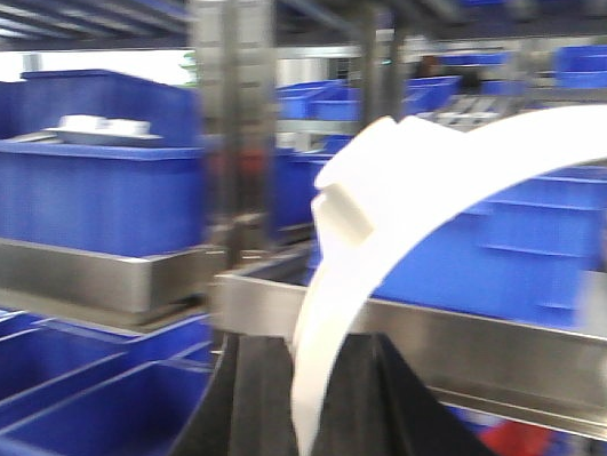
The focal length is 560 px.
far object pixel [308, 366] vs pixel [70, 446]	Pixel [70, 446]
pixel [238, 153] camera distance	31.5 inches
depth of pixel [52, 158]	32.4 inches
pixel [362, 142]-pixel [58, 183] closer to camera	Pixel [362, 142]
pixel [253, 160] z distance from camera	32.0 inches
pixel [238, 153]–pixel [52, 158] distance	10.7 inches
